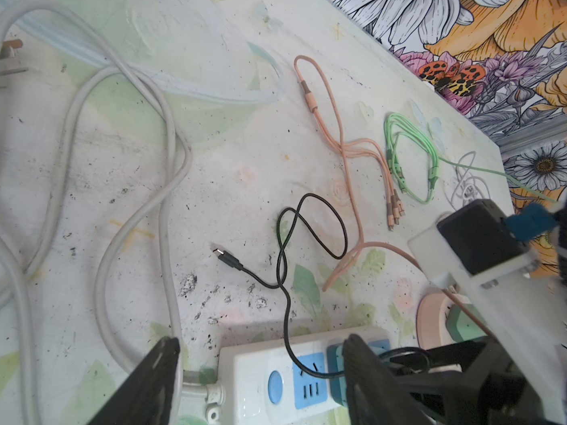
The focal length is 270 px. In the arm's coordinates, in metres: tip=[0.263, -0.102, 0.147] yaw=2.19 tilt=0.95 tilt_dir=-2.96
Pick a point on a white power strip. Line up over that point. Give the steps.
White power strip: pixel (275, 395)
Spot straight below the gripper: (166, 331)
Gap right in the image ≈ 0.077 m
Gap up in the image ≈ -0.043 m
Image right, in the arm's axes = (cos(yaw), sin(yaw)) = (cos(2.19), sin(2.19)) = (-0.580, 0.814)
Image up, in the arm's axes = (-sin(yaw), cos(yaw)) = (-0.814, -0.580)
Move = gap right × image right + gap up × image up = 0.077 × (-0.580, 0.814) + (-0.043) × (-0.814, -0.580) = (-0.010, 0.088) m
Target = tip + move = (0.263, -0.102) + (-0.010, 0.088) = (0.253, -0.014) m
Length of the move = √((-0.010)² + 0.088²) = 0.089 m
Lined up before moving (within 0.02 m)? 0.089 ≥ 0.02, so no
